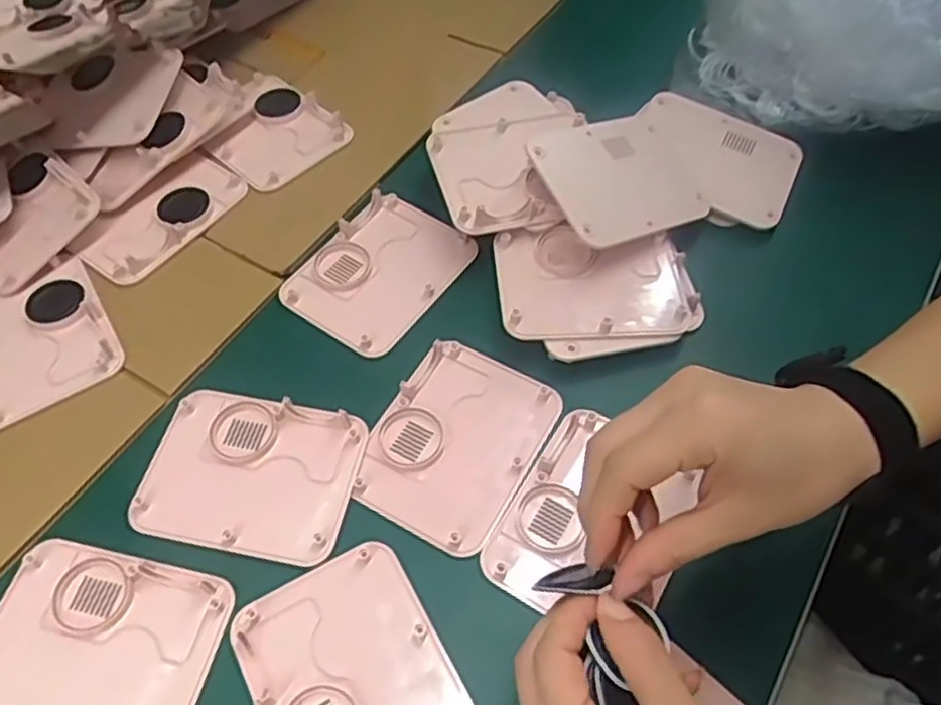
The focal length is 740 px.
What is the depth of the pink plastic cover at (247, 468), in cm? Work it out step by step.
Opposite edges: (153, 456), (349, 499)
Physical size ≈ 12.2 cm
Apparent size = √((349 − 153)² + (499 − 456)²) = 201 px
Depth = focal length × physical size / apparent size = 740 × 12.2 / 201 = 44.9 cm
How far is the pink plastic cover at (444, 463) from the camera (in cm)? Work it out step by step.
Opposite edges: (501, 363), (404, 529)
Physical size ≈ 11.9 cm
Apparent size = √((501 − 404)² + (529 − 363)²) = 192 px
Depth = focal length × physical size / apparent size = 740 × 11.9 / 192 = 45.9 cm
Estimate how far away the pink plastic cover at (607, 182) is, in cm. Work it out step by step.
Opposite edges: (527, 144), (709, 210)
Physical size ≈ 13.9 cm
Apparent size = √((709 − 527)² + (210 − 144)²) = 194 px
Depth = focal length × physical size / apparent size = 740 × 13.9 / 194 = 53.0 cm
